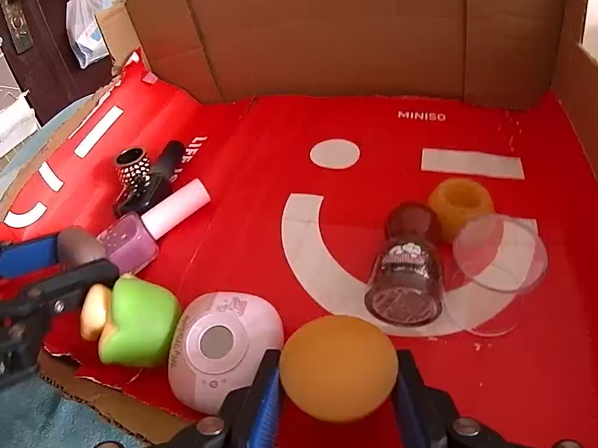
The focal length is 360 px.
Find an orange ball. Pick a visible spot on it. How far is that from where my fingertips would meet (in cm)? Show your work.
Where the fingertips would meet: at (339, 368), depth ≈ 12.9 cm
Orange ball: at (336, 363), depth ≈ 10.7 cm
Forward = object depth − fingertip depth = 10.7 − 12.9 = -2.2 cm
Right of the fingertips ≈ -0.1 cm
Down from the fingertips ≈ -0.8 cm
Straight-line distance = √(forward² + right² + down²) = √((-2.2)² + (-0.1)² + (-0.8)²) = 2.3 cm
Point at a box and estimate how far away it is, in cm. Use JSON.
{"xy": [450, 14], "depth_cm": 18.7}
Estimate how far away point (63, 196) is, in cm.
20.6
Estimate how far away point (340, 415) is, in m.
0.10
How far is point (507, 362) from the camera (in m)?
0.13
